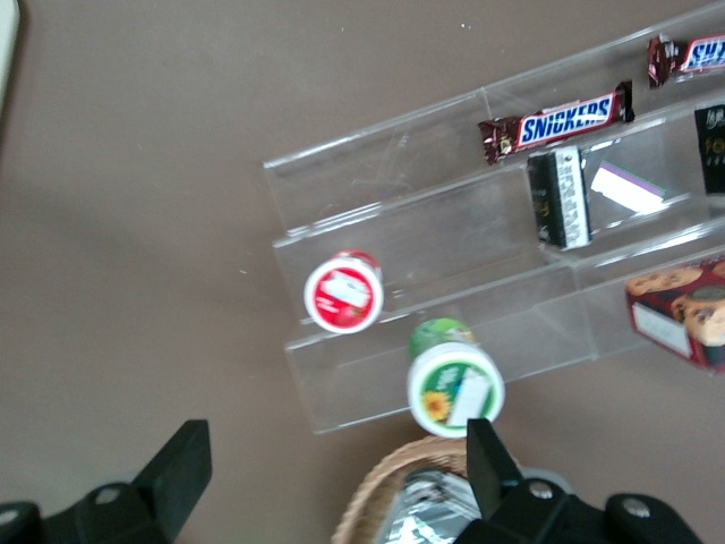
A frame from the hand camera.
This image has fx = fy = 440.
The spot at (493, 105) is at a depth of 0.450 m.
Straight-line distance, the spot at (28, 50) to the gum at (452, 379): 0.551 m.
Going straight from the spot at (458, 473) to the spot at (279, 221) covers 0.327 m.
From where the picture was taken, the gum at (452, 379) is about 0.255 m away.
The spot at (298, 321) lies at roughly 0.497 m from the camera.
